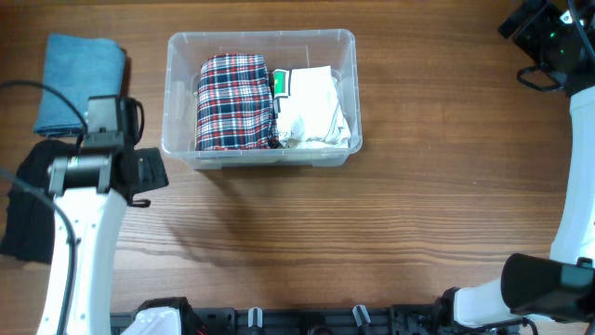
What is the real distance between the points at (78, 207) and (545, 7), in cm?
63.0
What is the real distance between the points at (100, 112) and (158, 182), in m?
0.184
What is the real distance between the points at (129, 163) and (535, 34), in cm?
56.0
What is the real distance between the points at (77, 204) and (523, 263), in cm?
48.4
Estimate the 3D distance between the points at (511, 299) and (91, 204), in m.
0.471
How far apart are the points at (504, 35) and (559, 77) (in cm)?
9.6
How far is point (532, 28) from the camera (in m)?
0.580
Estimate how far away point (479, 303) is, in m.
0.605
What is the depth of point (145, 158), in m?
0.662
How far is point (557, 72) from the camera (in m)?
0.592
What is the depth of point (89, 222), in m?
0.442
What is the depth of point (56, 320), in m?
0.401
